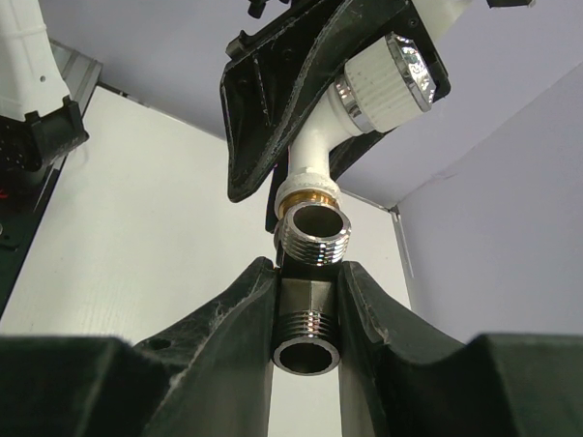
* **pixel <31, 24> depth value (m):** 0.41
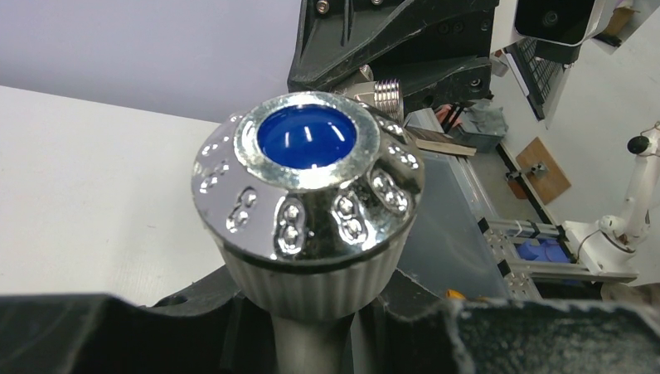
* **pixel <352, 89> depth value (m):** 0.16
